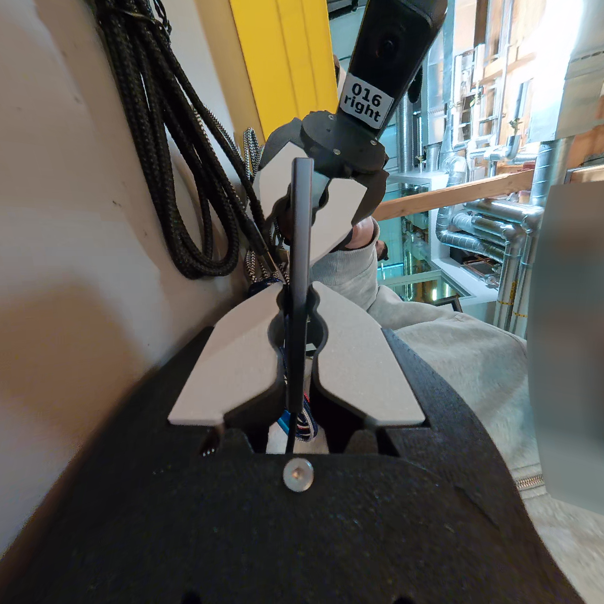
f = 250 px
is the camera less than 200 mm away from the thin dark slab at (300,245)
Answer in JSON.
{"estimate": true}
Find the distance between the surface at (371,369) and the camera. Measure in millimetres. Answer in JSON.
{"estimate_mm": 77}
Could you estimate how much farther the surface at (436,246) is from the camera than the pale tabletop at (65,163) (millimetres)? Answer in JSON.
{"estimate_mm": 4179}
Find the depth of the surface at (535,498). Measure in millimetres. Answer in JSON.
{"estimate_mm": 243}
Estimate how far from the lens the surface at (272,244) is. Measure in millimetres. Answer in JSON.
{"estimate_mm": 159}
